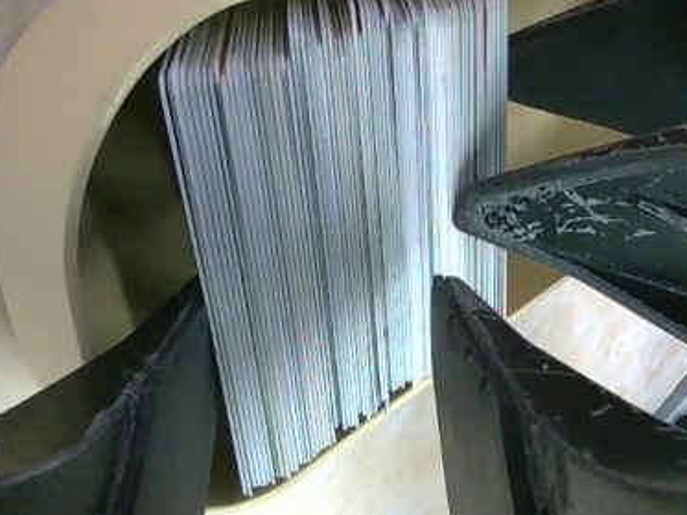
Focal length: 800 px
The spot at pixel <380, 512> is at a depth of 28.7 cm.
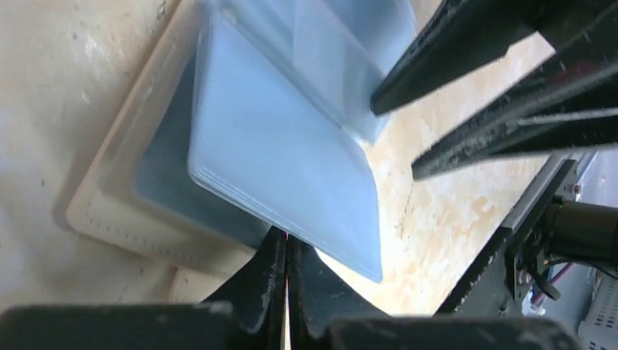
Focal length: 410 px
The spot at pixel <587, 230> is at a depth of 40.3 cm.
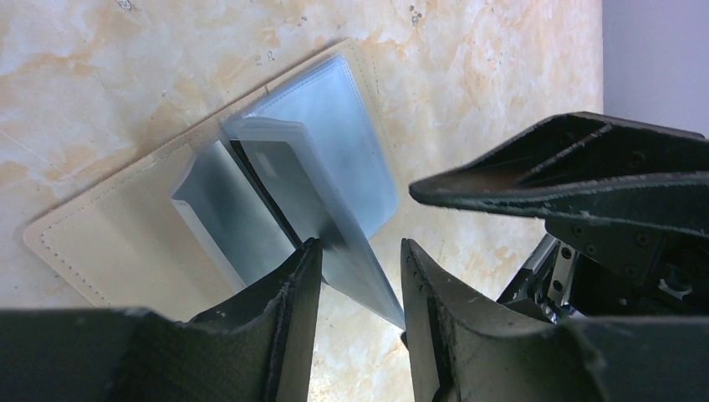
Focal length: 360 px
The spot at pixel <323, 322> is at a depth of 20.2 cm.
